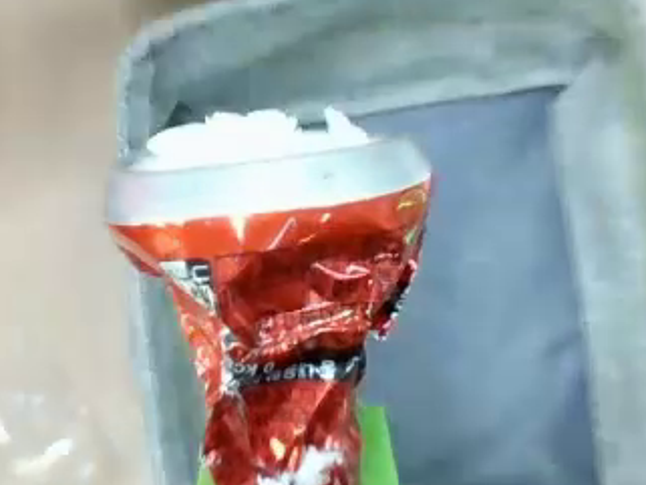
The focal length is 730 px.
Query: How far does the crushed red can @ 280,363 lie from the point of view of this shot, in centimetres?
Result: 10.9 cm
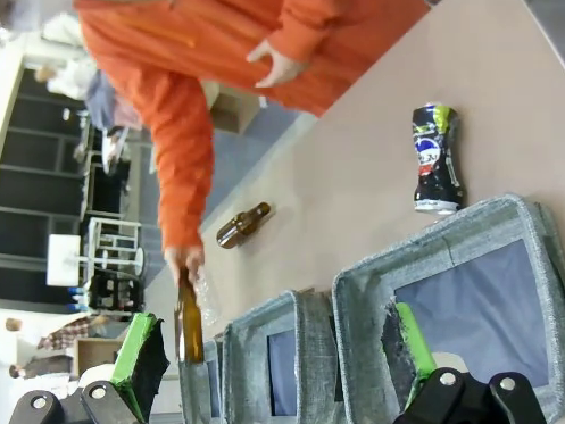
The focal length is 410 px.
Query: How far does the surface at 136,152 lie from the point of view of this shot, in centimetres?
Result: 552.2 cm
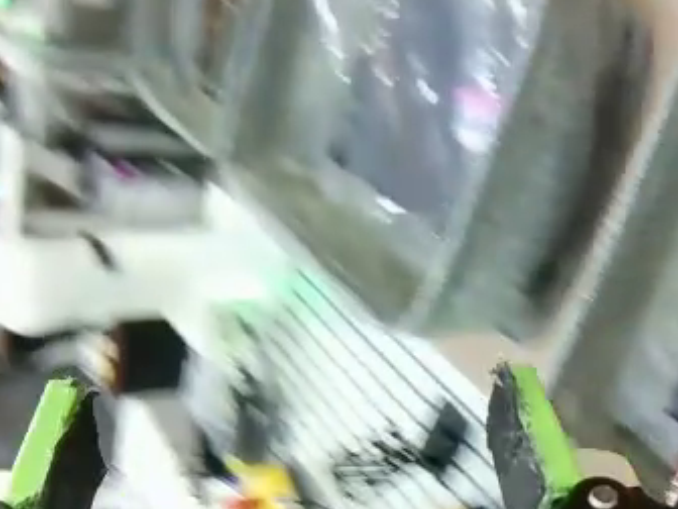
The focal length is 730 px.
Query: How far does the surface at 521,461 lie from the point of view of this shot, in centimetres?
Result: 12.2 cm
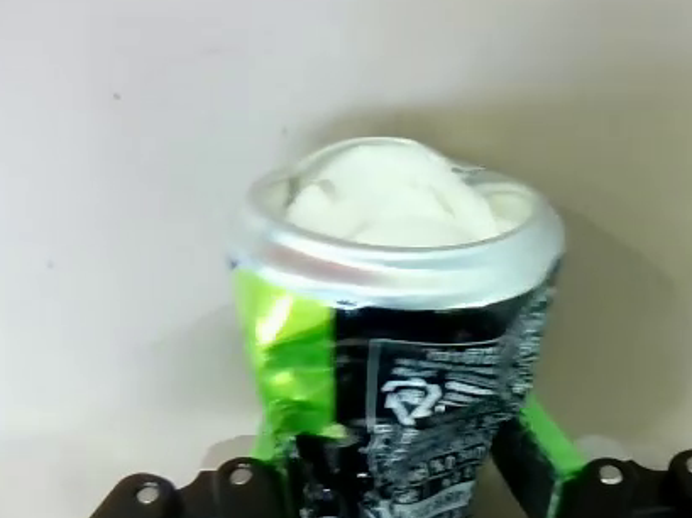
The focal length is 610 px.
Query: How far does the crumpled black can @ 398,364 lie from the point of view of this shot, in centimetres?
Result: 9.7 cm
